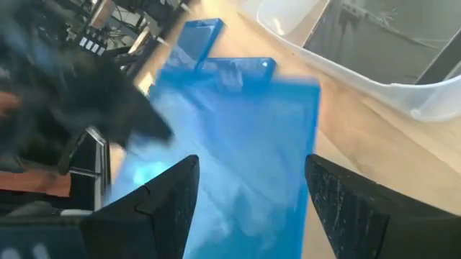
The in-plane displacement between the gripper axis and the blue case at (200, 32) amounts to 0.071 m to the left and 0.074 m up.
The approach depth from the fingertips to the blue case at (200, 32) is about 0.419 m.
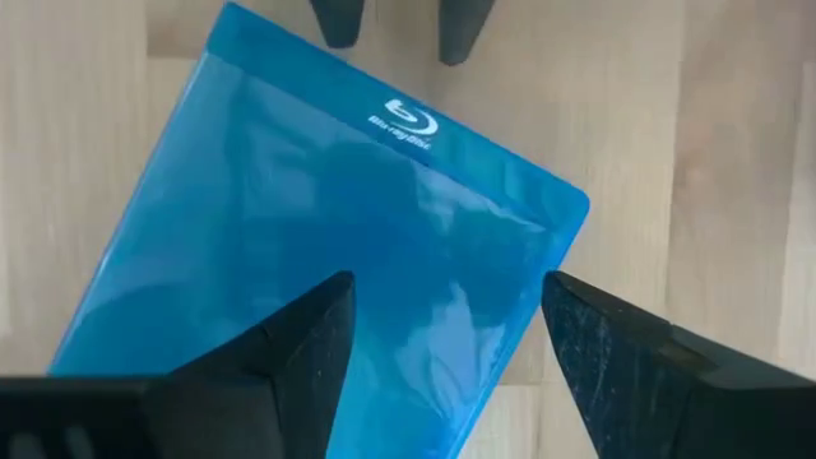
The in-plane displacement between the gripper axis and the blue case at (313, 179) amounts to 0.041 m to the left and 0.024 m up.
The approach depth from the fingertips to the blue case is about 0.034 m.
